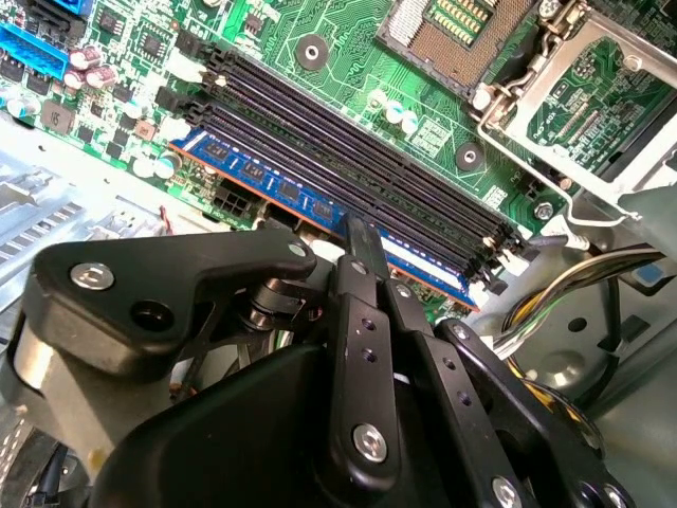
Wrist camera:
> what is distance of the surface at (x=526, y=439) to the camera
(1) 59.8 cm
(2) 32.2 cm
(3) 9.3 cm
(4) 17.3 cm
3
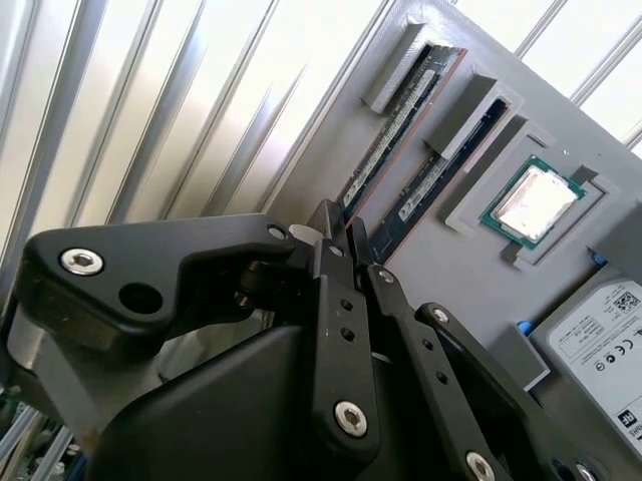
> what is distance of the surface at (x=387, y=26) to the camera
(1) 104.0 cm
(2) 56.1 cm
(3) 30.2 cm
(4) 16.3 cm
4
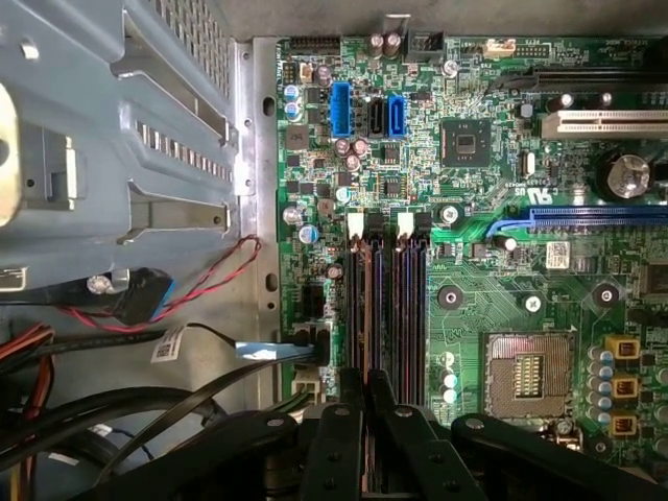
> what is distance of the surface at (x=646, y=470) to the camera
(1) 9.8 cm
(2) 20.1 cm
2
